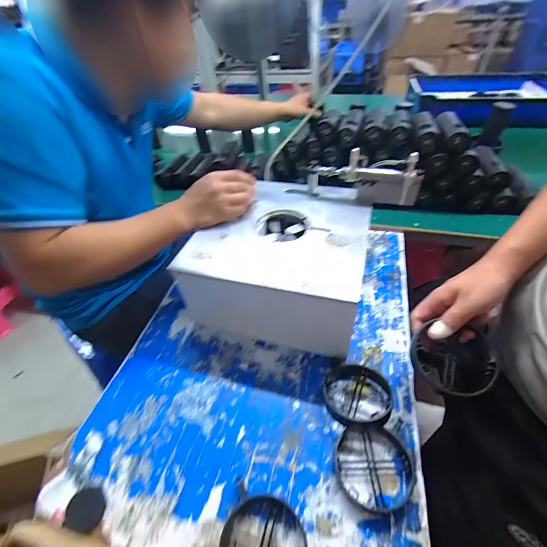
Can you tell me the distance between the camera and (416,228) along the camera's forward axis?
2.415 feet

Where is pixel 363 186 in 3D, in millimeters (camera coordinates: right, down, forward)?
(171, -165, 551)

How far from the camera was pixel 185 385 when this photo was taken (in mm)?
494

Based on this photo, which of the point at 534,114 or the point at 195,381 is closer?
the point at 195,381

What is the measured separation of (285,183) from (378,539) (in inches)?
23.30

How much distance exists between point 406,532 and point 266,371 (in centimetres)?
27.1

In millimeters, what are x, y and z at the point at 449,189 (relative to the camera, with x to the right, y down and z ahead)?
(435, -207, 720)

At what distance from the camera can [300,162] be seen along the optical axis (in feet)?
2.796

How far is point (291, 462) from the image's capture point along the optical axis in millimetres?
406

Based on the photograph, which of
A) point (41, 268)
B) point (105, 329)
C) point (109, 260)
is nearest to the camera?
point (41, 268)

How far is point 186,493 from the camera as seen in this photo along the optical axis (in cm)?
38.9

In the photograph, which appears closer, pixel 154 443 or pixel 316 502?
pixel 316 502

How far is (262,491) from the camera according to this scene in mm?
384

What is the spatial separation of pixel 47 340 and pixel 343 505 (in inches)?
56.06

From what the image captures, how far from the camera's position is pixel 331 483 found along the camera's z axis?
38.6 centimetres

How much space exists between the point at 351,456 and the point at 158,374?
33.8 centimetres

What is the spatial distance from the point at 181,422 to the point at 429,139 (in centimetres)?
76.3

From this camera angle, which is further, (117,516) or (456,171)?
(456,171)

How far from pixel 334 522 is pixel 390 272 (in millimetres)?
461

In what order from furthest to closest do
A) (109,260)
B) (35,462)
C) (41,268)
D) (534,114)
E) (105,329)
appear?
(534,114)
(35,462)
(105,329)
(109,260)
(41,268)

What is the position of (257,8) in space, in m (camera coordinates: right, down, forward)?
(-0.114, -1.842, 2.021)

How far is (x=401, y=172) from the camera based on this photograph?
518 millimetres

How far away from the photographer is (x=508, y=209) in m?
0.744
